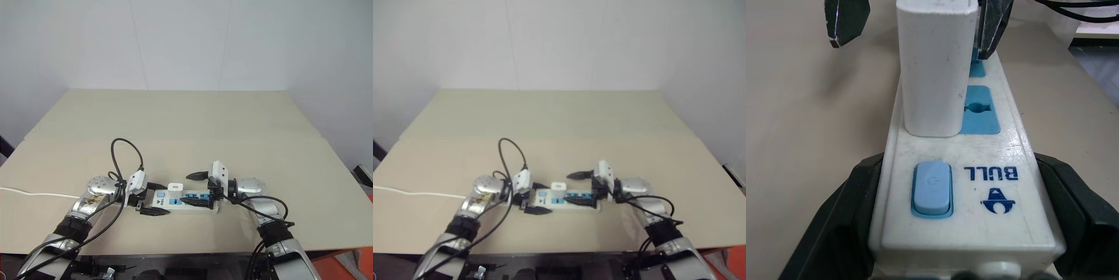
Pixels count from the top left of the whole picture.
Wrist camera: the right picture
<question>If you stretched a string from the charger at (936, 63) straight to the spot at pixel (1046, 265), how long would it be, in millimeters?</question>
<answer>Around 70 millimeters.</answer>
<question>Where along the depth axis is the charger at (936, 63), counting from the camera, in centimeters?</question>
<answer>Around 7.0 centimeters.</answer>
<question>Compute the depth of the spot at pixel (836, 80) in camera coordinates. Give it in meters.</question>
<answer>Around 0.165 meters.</answer>
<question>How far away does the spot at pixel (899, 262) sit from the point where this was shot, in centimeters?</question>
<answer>Around 7.0 centimeters.</answer>
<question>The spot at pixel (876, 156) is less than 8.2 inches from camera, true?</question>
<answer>Yes.</answer>
